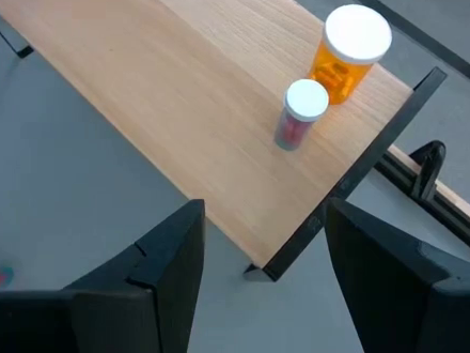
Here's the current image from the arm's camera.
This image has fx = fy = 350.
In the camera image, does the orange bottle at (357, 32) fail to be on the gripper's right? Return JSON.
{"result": "no"}

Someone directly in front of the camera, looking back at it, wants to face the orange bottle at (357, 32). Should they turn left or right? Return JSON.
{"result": "left"}

